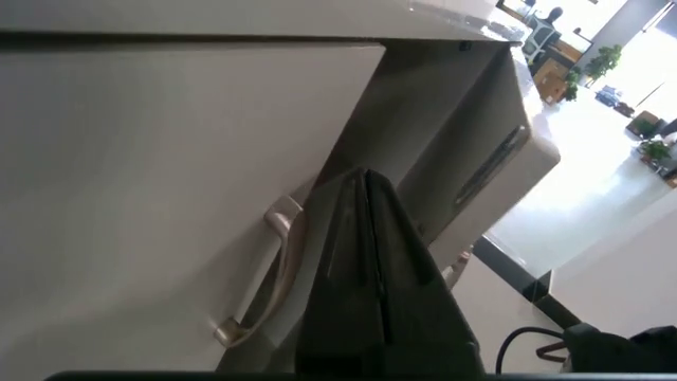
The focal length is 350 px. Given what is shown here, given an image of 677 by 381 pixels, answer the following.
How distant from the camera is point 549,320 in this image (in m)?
1.388

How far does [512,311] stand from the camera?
135.8cm

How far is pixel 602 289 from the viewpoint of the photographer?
1316mm

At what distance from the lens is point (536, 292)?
1468 mm

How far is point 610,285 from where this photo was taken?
4.265ft

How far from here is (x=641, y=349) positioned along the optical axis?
11.02 inches

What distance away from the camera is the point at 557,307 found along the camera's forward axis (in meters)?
1.392
